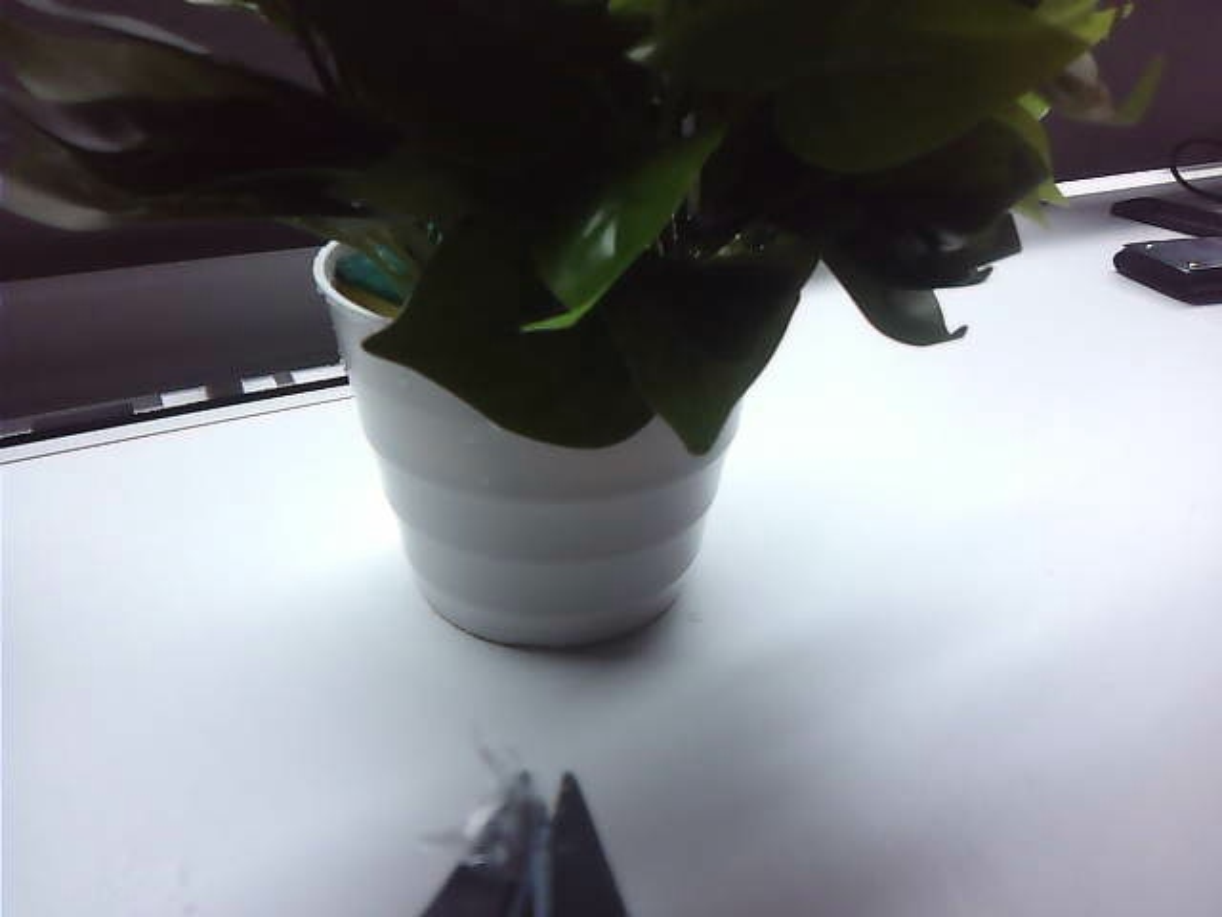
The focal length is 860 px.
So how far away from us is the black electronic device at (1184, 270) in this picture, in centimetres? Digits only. 69.3
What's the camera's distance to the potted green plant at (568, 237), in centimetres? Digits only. 16.2
